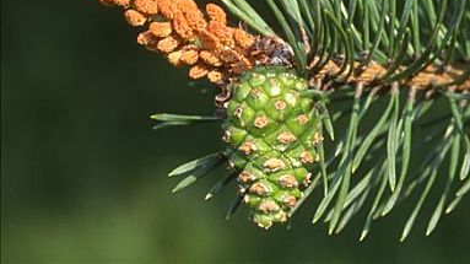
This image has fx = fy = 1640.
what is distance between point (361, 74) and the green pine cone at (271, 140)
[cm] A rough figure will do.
3 cm
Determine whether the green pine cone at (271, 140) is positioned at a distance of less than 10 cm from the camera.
Nope
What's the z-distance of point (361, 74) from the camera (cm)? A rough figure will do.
37 cm
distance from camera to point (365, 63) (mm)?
370 mm
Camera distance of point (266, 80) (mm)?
352 mm
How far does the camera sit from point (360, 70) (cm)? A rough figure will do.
37 cm
